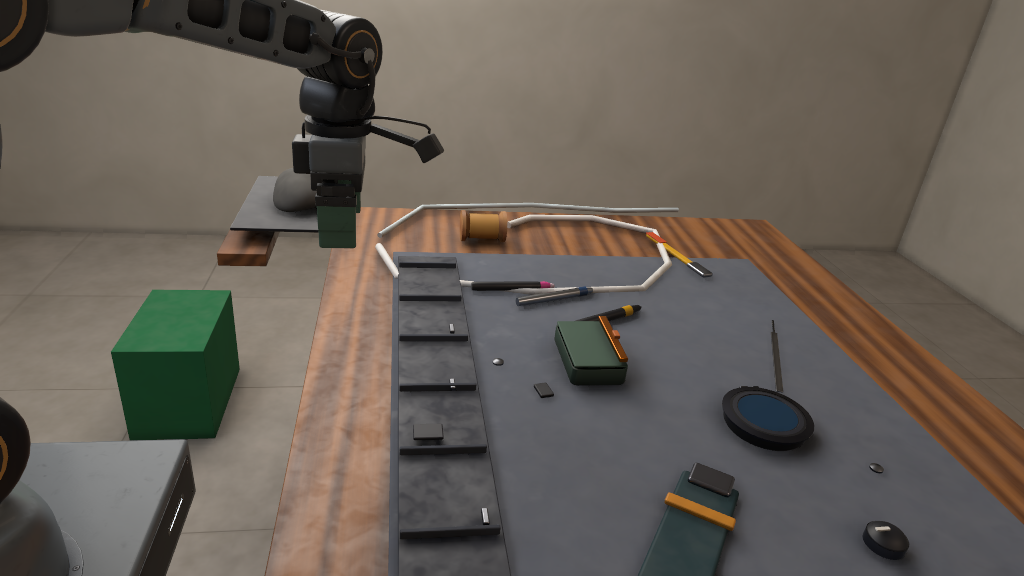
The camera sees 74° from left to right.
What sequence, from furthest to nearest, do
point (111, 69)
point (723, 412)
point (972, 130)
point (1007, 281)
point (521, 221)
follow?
1. point (972, 130)
2. point (1007, 281)
3. point (111, 69)
4. point (521, 221)
5. point (723, 412)

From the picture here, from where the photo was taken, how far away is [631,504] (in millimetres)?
851

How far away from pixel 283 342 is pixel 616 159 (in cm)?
177.2

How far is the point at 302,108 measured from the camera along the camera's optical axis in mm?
716

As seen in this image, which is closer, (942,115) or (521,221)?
(521,221)

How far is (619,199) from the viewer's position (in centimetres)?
339.7

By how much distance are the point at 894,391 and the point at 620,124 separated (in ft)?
7.45

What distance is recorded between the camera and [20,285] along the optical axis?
2626 millimetres

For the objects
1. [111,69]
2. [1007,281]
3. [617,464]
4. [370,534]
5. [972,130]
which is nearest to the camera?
[370,534]

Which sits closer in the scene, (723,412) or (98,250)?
(723,412)

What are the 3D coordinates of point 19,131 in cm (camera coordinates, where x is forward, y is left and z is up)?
(285.1, 205.7, 65.4)

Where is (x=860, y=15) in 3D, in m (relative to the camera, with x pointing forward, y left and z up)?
(3.139, -1.603, 1.253)

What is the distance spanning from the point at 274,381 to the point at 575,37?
191.9 cm

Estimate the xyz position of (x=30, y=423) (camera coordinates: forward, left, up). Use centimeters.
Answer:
(195.8, 138.1, -38.9)

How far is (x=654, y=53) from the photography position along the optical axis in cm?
308.3

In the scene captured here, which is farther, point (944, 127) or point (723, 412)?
point (944, 127)

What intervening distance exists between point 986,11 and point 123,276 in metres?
4.04

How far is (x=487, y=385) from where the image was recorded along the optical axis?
1047 mm

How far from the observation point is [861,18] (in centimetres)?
314.6

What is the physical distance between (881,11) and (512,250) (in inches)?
103.58

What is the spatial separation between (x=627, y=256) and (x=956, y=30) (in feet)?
9.03

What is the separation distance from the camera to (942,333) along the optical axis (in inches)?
116.80

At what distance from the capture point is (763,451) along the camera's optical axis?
3.170ft
